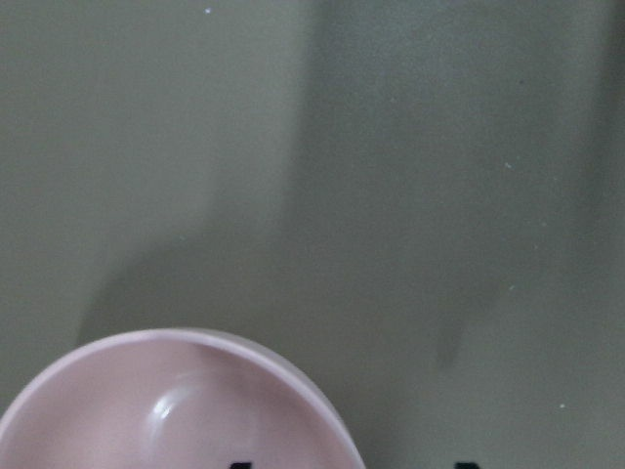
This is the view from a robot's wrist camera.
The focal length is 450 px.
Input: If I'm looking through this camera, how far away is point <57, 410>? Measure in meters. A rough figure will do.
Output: 0.17 m.
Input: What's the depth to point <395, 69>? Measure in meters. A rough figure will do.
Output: 0.19 m.
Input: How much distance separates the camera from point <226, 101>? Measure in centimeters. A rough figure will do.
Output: 20 cm.
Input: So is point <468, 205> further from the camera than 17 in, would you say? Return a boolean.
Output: False
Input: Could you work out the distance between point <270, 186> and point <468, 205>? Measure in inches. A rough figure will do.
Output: 3 in.
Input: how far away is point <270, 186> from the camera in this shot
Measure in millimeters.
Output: 196 mm.
